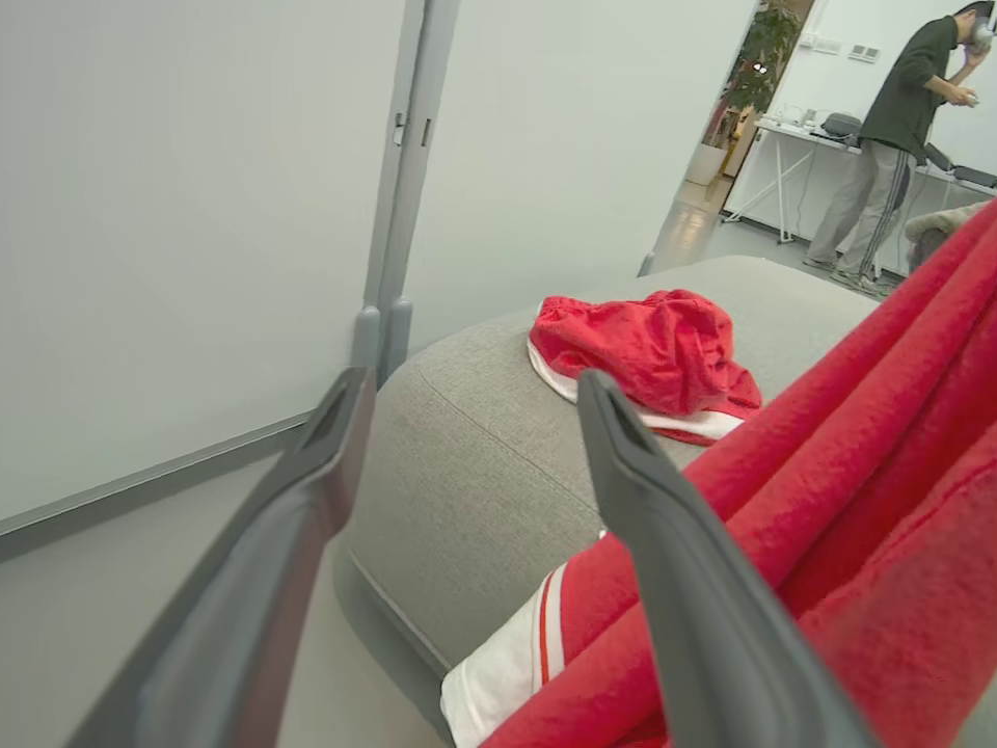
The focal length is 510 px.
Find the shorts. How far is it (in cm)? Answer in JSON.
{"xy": [647, 352], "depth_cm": 37.7}
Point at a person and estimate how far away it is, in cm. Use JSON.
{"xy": [896, 134], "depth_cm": 229.5}
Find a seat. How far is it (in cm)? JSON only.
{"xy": [469, 457], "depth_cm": 39.6}
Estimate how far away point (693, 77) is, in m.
1.10
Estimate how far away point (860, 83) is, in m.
2.81
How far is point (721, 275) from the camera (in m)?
0.85
